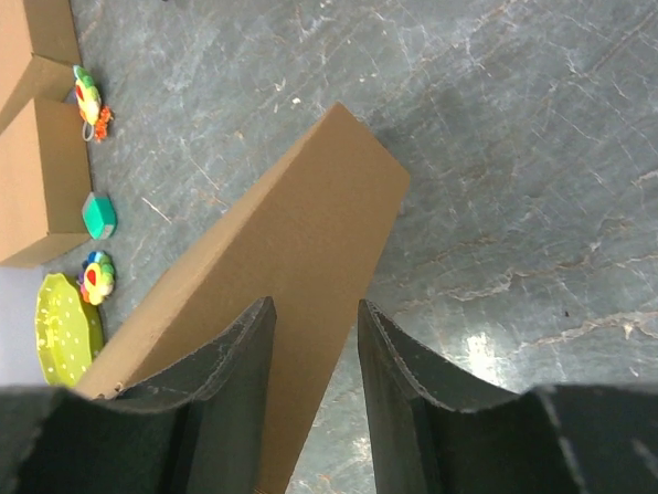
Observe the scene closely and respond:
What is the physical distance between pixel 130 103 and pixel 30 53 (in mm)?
164

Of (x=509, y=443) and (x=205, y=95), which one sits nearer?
(x=509, y=443)

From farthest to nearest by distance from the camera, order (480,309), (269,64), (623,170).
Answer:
1. (269,64)
2. (480,309)
3. (623,170)

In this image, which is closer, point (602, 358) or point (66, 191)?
point (602, 358)

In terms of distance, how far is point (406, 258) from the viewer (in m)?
0.301

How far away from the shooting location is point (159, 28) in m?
0.470

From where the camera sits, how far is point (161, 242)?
486 mm

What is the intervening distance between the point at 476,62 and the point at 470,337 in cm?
17.2

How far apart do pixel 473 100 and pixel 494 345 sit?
0.152m

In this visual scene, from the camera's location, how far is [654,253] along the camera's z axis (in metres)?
0.218

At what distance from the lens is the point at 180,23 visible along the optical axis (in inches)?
17.59

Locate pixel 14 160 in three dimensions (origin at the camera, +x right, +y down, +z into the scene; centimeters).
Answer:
(-44.2, -12.1, 59.2)

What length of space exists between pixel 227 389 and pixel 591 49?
25.6 cm

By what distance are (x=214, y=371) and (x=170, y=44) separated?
1.540 ft

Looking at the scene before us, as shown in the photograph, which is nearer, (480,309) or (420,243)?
(480,309)

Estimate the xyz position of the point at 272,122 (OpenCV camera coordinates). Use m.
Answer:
(-0.049, -0.108, 0.373)

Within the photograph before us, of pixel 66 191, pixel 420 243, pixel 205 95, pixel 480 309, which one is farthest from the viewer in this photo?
pixel 66 191

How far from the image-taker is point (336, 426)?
34.5 centimetres

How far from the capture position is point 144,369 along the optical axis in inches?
5.06

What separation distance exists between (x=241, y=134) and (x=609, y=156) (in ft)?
0.952

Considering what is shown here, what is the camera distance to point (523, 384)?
25.9 centimetres

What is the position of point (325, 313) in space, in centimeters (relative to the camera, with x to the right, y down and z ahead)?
(-0.2, 2.8, 18.3)

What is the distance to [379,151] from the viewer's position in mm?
244
